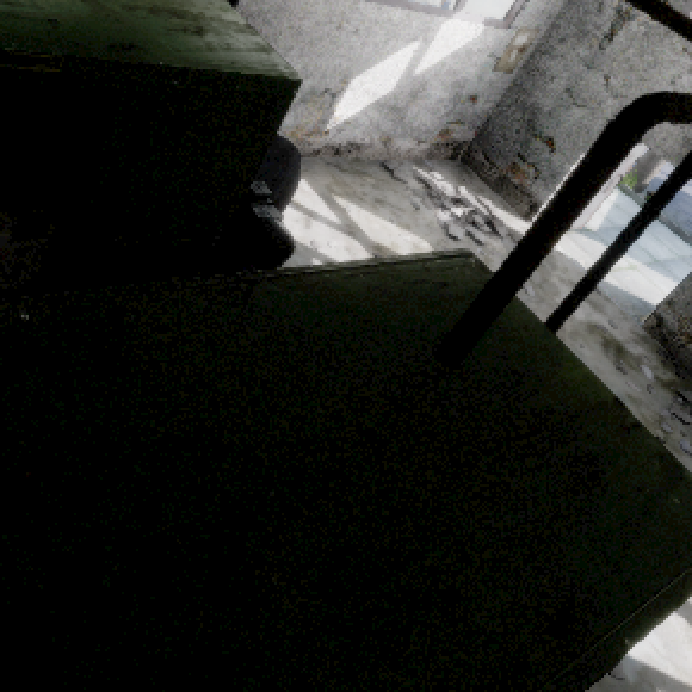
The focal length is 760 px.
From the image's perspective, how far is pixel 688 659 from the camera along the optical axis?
7992 millimetres

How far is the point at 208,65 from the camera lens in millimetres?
5021

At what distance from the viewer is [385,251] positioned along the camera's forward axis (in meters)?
10.5

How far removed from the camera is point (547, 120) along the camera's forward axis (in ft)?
42.1

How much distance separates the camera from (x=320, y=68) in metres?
9.98

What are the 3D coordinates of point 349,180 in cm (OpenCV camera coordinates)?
(2, -262, 1150)

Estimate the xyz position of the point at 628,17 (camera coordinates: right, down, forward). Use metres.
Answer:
(4.31, -5.13, 11.59)

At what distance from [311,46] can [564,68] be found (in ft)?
16.4

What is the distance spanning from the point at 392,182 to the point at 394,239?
1692mm

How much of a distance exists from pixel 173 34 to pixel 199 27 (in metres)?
0.38

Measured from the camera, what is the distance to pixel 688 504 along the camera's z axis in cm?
405

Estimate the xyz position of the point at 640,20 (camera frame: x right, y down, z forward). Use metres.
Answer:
(4.44, -5.04, 11.49)

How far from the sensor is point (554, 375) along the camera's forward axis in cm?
429

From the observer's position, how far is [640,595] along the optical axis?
344 cm

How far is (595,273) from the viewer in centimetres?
636

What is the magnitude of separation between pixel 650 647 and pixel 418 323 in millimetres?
5185
